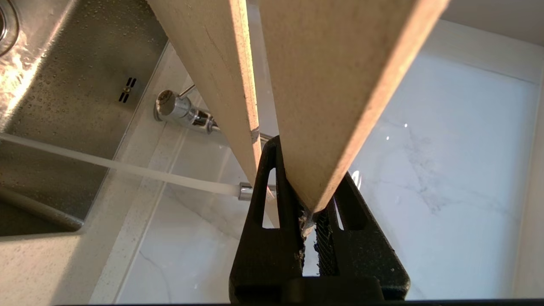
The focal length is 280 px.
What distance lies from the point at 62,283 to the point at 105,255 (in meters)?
0.089

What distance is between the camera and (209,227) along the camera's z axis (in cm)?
54.6

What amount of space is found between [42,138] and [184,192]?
26.3cm

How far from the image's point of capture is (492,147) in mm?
564

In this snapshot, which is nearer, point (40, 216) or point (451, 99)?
point (40, 216)

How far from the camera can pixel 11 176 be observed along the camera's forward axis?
46.9 centimetres

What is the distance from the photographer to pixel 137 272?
52.7 centimetres

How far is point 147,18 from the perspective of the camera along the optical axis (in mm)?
535

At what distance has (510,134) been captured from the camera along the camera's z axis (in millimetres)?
569

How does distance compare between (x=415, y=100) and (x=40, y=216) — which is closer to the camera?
(x=40, y=216)

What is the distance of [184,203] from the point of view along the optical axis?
557 millimetres

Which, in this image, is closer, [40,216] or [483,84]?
[40,216]

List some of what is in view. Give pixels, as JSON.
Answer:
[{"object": "board", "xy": [331, 84]}]

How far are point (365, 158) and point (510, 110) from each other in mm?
335

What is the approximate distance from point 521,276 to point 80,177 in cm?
80.9

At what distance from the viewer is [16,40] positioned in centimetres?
47.6

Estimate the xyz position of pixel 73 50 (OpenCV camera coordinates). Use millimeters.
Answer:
(-374, -194, 517)

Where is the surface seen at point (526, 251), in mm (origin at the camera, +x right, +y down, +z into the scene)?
(476, 184, 508)
